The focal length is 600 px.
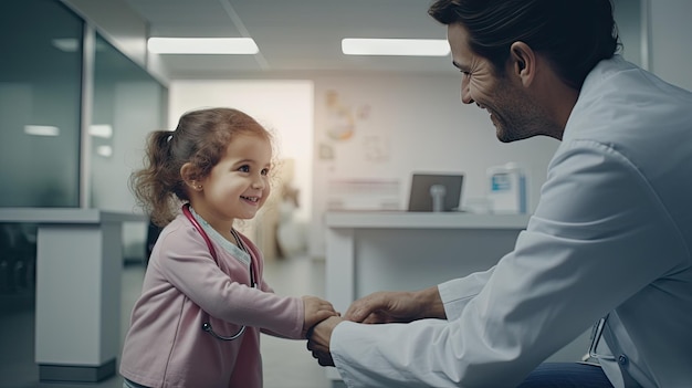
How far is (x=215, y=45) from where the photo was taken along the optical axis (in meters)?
5.87

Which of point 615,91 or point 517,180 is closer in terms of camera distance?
point 615,91

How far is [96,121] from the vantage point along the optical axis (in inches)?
184

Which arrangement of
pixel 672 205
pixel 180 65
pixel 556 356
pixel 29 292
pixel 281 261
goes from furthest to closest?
pixel 281 261 → pixel 180 65 → pixel 29 292 → pixel 556 356 → pixel 672 205

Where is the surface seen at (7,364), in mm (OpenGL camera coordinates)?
(-1626, -817, -2873)

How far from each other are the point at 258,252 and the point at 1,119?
104 inches

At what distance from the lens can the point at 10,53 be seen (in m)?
3.42

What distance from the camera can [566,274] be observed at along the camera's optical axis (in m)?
0.72

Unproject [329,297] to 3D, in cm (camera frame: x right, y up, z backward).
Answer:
(-7, -44, -252)

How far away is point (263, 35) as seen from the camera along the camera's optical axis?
221 inches

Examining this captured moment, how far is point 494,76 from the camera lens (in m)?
0.99

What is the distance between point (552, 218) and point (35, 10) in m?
3.91

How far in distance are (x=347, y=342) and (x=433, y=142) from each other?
6274mm

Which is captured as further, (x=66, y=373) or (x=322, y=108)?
(x=322, y=108)

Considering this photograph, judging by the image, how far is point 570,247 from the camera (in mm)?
713

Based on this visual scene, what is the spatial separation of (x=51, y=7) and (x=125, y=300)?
2.19m

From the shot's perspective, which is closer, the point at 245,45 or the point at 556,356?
the point at 556,356

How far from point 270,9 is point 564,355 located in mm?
3495

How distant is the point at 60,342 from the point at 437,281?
1618 millimetres

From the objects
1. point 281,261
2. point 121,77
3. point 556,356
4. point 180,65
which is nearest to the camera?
point 556,356

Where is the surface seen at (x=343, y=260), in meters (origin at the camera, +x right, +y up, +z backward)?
(-0.01, -0.28, -2.53)

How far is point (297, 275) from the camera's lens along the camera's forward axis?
6168mm

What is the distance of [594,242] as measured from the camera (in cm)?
71
